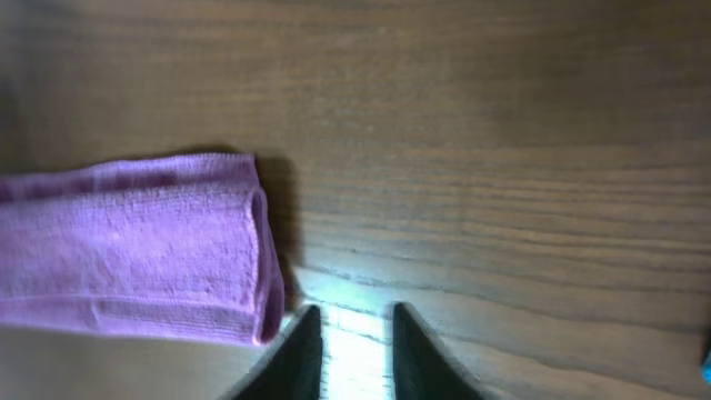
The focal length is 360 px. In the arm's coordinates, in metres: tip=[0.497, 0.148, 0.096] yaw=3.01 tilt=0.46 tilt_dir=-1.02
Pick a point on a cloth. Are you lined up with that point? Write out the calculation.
Cloth: pixel (132, 250)
Where the gripper would land: (410, 249)
Offset right in the image ≈ -0.186 m
Offset up in the image ≈ -0.012 m
Image right, in the arm's axes = (cos(yaw), sin(yaw)) = (cos(3.01), sin(3.01)) = (-0.991, 0.131)
Image up, in the arm's axes = (-sin(yaw), cos(yaw)) = (-0.131, -0.991)
Move = offset right × image right + offset up × image up = -0.186 × (-0.991, 0.131) + (-0.012) × (-0.131, -0.991) = (0.186, -0.012) m
Goal = tip + move = (0.497, 0.148) + (0.186, -0.012) = (0.683, 0.136) m
Distance to move = √(0.186² + (-0.012)²) = 0.186 m
Lined up (within 0.02 m)? 0.186 ≥ 0.02, so no
